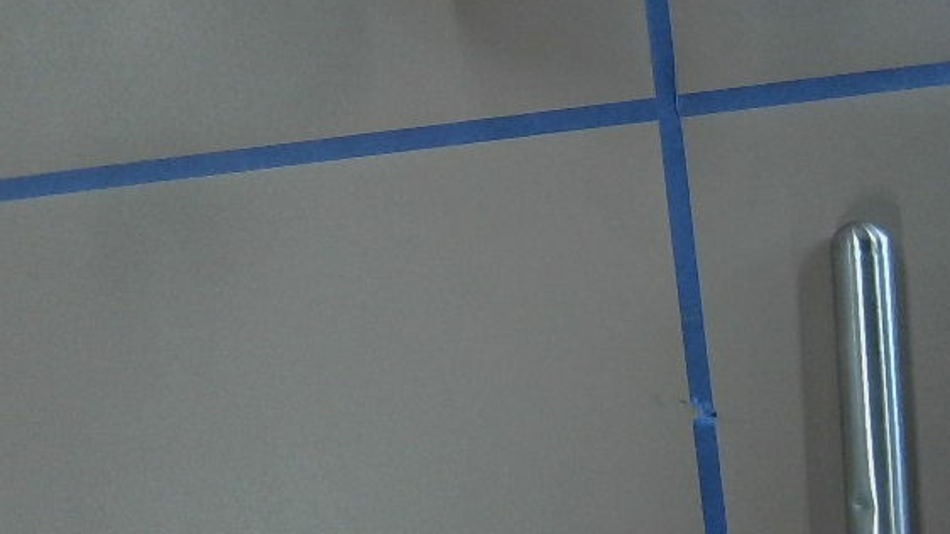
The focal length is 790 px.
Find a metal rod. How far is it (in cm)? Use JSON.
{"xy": [866, 291], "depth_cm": 33.0}
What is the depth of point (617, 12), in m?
0.339
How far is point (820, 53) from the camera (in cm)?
33.8
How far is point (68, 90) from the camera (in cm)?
34.6
